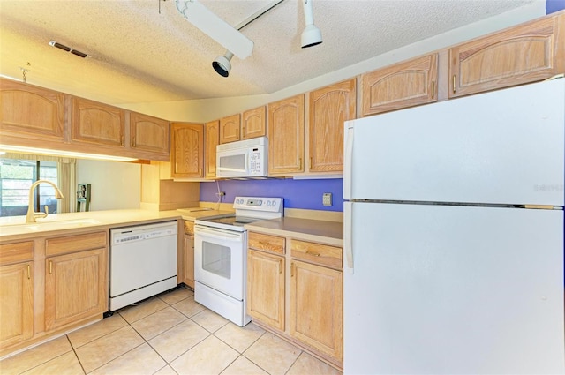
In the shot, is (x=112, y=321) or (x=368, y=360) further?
(x=112, y=321)

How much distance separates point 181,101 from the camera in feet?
10.3

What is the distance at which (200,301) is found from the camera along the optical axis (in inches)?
88.4

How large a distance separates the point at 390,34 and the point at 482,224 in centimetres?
150

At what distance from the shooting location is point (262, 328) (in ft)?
6.23

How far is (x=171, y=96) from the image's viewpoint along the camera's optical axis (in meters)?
2.95

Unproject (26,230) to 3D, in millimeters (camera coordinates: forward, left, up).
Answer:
(1631, 1961, -331)

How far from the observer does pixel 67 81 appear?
2.45 meters

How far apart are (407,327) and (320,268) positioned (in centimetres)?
60

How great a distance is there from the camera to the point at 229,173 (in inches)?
95.6

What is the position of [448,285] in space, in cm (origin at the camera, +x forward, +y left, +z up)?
(92, -72, -42)

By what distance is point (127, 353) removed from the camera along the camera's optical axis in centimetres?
160

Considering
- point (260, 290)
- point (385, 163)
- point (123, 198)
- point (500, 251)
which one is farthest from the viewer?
point (123, 198)

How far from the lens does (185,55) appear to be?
1918mm

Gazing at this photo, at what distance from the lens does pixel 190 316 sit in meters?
2.06

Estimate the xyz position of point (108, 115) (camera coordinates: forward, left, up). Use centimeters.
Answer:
(223, 182, 76)

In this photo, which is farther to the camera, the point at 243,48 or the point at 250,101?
the point at 250,101

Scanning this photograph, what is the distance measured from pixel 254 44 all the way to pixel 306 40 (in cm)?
70

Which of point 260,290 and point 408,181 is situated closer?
point 408,181

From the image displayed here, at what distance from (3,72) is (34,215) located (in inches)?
62.1

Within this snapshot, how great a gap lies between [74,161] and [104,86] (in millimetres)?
2877

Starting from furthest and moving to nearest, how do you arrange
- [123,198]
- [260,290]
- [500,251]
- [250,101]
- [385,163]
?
[123,198] > [250,101] > [260,290] > [385,163] > [500,251]

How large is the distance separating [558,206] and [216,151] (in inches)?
103
